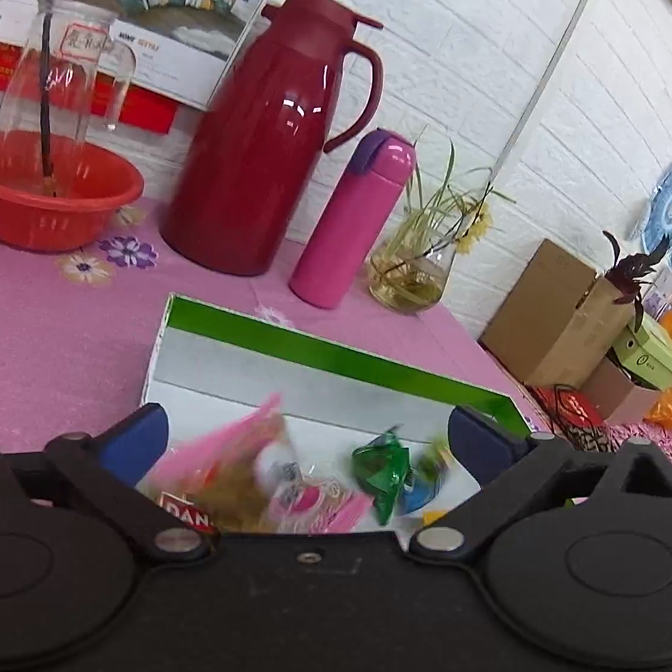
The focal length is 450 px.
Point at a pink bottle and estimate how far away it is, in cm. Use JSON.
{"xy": [380, 169], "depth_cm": 41.6}
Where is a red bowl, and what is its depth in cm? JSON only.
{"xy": [101, 182], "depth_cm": 41.2}
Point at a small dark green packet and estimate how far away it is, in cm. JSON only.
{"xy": [380, 465], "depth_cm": 27.0}
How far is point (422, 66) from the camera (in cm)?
51.9
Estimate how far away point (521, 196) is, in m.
0.697
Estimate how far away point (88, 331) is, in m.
0.289
